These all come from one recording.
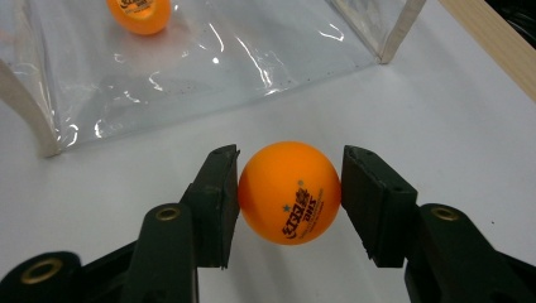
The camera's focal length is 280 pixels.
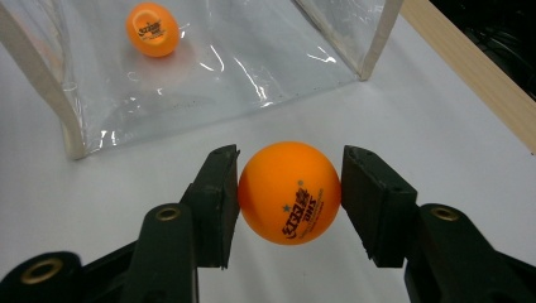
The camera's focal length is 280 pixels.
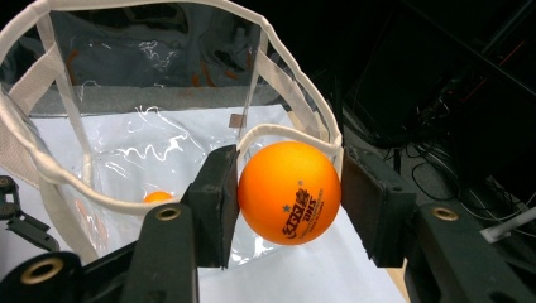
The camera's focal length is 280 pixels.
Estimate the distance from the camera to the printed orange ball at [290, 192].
0.076 m.
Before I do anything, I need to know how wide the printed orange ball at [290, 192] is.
0.031 m.
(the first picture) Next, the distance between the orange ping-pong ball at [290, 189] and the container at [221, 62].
0.150 m.
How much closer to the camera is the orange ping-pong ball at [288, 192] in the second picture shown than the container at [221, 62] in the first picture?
0.124 m.
